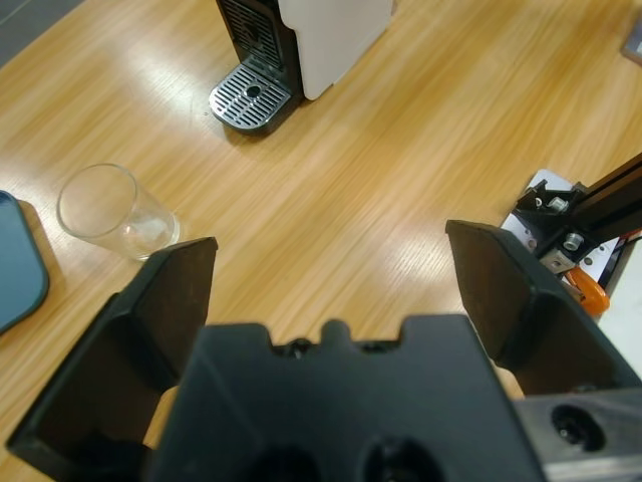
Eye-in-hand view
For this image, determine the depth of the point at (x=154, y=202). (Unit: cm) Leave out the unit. 29.6
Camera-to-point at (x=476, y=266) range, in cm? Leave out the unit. 10.3
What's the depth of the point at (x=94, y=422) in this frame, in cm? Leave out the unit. 6.4
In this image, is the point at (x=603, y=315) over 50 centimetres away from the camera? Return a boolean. False
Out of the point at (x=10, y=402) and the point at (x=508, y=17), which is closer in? point at (x=10, y=402)
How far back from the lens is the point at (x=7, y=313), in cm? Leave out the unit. 31.2
